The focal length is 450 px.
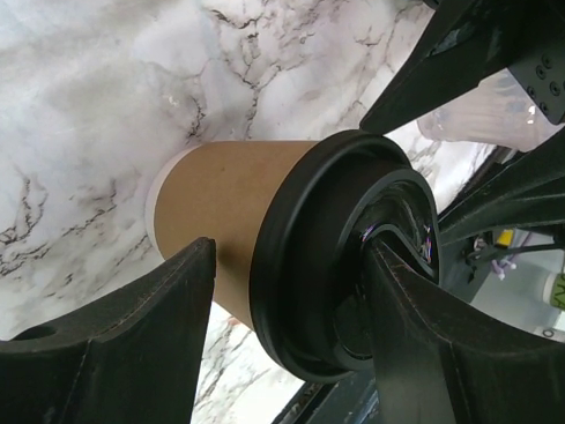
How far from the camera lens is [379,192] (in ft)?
0.466

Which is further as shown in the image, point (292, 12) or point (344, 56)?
point (344, 56)

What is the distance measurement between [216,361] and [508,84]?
0.267 m

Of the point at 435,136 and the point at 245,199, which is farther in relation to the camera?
the point at 435,136

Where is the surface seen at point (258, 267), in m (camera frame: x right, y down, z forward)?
(-0.007, 0.016, 0.133)

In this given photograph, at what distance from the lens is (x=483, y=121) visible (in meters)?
0.324

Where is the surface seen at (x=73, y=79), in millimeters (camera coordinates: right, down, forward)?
(-78, -50, 169)

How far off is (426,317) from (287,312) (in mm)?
59

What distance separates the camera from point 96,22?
170 mm

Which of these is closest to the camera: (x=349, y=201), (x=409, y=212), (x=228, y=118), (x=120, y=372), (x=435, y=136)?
(x=120, y=372)

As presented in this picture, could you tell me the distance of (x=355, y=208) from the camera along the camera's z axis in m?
0.130

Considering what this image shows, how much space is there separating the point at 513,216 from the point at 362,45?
160 millimetres

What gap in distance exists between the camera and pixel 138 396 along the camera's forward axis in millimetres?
84

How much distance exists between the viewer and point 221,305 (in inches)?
6.35

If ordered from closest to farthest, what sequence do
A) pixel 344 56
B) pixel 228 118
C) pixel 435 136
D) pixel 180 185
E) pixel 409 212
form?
pixel 409 212 → pixel 180 185 → pixel 228 118 → pixel 344 56 → pixel 435 136

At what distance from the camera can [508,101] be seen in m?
0.308

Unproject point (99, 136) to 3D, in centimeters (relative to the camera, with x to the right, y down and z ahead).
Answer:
(-7.2, -3.0, 18.2)

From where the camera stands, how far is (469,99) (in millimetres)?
327

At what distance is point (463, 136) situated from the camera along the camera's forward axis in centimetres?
34.9

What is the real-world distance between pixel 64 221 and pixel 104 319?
0.110 meters

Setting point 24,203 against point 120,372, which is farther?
point 24,203

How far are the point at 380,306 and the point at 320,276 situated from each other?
0.024 meters

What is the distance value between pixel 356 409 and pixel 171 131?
0.973ft
